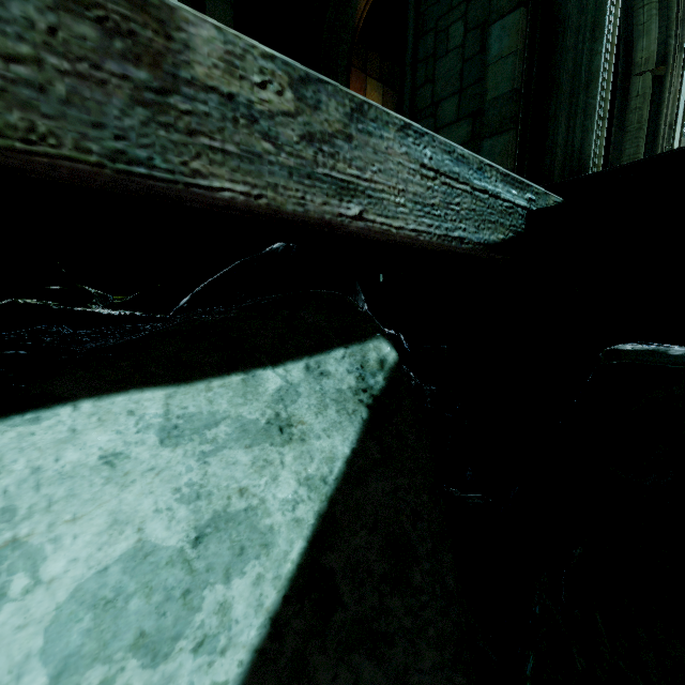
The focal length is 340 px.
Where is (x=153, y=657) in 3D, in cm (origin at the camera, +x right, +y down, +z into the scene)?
(-50, 84, 91)

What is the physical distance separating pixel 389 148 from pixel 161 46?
1.02 m

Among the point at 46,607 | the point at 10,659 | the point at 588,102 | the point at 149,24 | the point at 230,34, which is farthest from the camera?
the point at 588,102

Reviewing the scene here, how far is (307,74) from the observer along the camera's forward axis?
1402 millimetres

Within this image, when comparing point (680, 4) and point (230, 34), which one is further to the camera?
point (680, 4)

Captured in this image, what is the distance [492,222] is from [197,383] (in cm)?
212

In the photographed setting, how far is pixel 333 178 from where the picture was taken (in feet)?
5.03

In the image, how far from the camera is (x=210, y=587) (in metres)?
1.05

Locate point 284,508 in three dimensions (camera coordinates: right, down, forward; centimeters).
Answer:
(-22, 62, 129)

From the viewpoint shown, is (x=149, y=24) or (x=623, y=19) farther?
(x=623, y=19)

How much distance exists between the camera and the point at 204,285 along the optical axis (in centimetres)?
368

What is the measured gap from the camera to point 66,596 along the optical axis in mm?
904

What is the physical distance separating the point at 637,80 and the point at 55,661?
9.75 m

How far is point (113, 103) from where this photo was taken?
104 cm

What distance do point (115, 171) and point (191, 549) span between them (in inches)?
47.5

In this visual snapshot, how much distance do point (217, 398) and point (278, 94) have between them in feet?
4.11

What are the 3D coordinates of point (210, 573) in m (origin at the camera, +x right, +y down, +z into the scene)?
(-0.41, 0.72, 1.07)

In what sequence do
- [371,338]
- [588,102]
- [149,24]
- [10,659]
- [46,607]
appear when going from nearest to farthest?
[10,659] → [46,607] → [149,24] → [371,338] → [588,102]

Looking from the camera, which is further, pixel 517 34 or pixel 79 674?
pixel 517 34

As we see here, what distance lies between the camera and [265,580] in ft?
3.68

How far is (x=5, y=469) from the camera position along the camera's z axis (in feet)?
3.38

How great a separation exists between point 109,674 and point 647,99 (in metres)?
9.50

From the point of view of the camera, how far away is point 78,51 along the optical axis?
97 cm
